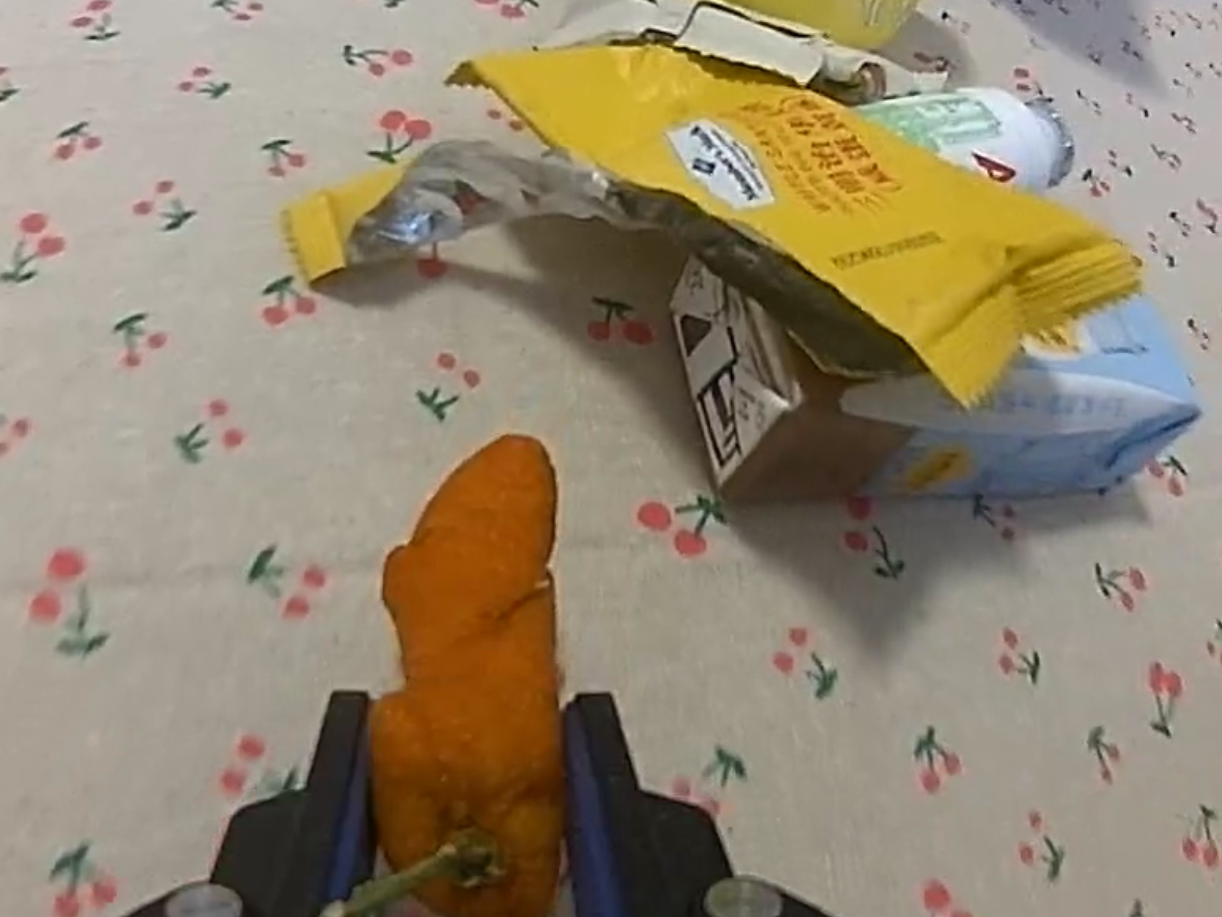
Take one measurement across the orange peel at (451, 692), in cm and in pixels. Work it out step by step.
True span ≈ 2.1 cm
Edge pixels: (382, 694), (560, 690)
Span in pixels = √((560 - 382)² + (694 - 690)²) = 178 px
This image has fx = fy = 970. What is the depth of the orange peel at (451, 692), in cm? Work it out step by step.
Distance = focal length · true span / span in pixels = 970 · 2.1 / 178 = 11.4 cm
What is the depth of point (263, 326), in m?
0.18
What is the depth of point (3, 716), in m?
0.14
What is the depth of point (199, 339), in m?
0.18
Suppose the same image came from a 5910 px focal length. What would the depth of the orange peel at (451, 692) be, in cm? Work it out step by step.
Distance = focal length · true span / span in pixels = 5910 · 2.1 / 178 = 69.7 cm
